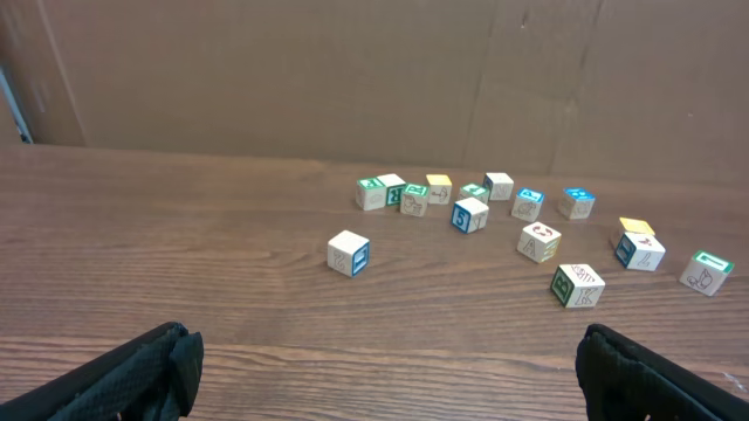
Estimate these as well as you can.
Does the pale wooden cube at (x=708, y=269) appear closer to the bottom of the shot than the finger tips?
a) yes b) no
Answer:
b
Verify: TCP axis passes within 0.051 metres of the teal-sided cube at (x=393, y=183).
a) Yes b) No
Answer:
b
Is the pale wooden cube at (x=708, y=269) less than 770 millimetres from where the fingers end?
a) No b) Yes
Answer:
b
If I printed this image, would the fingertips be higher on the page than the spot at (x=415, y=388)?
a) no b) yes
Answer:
b
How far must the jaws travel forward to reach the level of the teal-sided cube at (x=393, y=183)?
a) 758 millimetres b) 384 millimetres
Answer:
b
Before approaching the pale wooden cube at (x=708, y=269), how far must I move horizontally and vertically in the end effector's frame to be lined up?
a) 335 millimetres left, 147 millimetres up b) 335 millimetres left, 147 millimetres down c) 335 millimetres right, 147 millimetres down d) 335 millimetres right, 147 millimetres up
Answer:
c
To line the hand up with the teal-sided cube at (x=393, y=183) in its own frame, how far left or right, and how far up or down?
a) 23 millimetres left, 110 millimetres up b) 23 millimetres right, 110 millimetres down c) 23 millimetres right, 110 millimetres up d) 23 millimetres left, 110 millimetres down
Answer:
b
